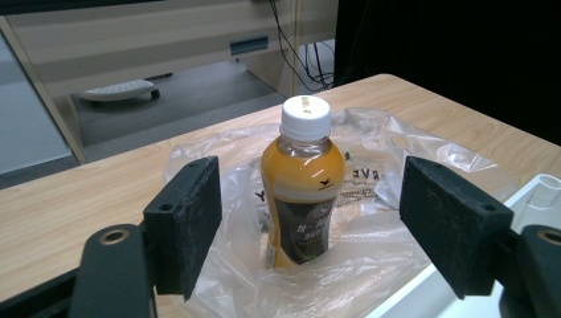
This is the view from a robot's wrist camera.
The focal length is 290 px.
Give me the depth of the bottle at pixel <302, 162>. Roughly 18 centimeters
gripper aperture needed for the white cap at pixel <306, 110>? Roughly 3 centimeters
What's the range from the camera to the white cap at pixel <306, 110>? Roughly 17 centimeters
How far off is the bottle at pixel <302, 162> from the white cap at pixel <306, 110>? Roughly 3 centimeters
